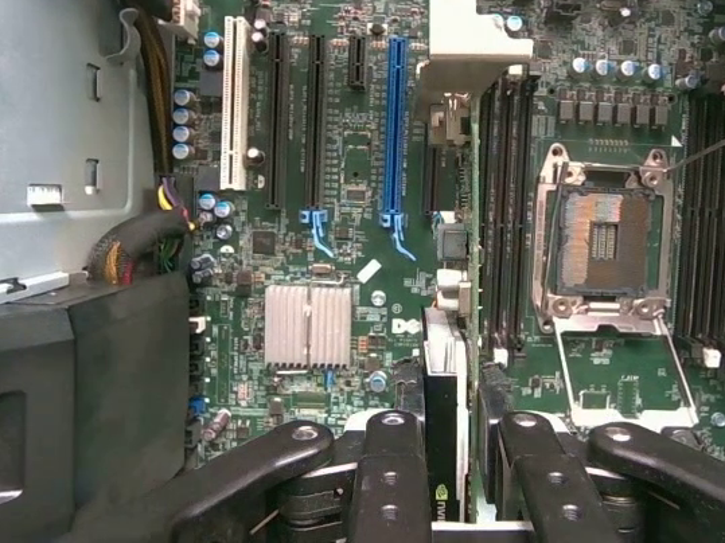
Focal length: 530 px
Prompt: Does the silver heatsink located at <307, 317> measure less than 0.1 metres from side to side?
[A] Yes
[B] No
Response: [A] Yes

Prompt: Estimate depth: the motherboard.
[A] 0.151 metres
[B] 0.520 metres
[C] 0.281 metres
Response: [C] 0.281 metres

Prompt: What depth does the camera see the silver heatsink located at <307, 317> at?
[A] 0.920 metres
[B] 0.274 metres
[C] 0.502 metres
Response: [B] 0.274 metres

